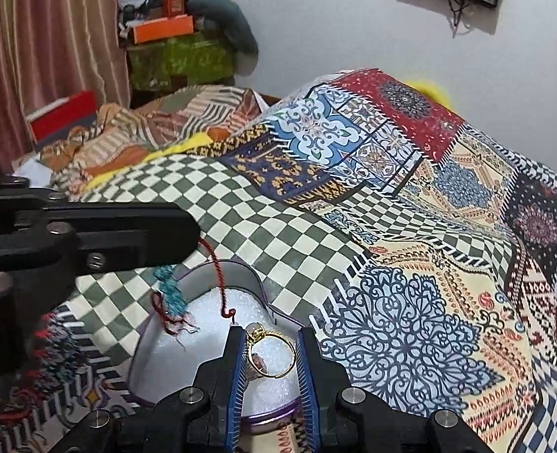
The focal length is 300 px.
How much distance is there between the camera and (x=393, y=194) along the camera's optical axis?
0.380 metres

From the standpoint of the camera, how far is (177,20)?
111.0 centimetres

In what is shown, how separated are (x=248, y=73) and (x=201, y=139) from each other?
127.2cm

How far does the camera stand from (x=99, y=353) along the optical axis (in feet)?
0.526

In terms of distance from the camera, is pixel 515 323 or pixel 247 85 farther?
pixel 247 85

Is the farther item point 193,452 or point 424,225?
point 424,225

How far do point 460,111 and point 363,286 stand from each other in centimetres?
121.6

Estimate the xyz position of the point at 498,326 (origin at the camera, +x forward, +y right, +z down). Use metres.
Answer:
(0.183, 0.173, 0.071)

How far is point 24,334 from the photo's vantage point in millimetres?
37

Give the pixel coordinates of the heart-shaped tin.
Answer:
[197,356]

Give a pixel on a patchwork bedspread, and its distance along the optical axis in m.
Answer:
[400, 331], 0.181 m

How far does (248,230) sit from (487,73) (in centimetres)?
122.5

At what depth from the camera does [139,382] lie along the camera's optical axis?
0.131m

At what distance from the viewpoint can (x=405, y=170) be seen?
1.414ft

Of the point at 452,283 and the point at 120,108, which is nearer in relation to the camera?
the point at 452,283

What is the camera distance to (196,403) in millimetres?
69

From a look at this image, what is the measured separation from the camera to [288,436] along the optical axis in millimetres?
130

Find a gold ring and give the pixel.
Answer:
(270,356)

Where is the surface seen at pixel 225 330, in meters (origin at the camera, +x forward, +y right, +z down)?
(0.163, -0.030, 0.058)

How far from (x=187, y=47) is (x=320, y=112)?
46.27 inches

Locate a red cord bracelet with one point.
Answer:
(222, 296)
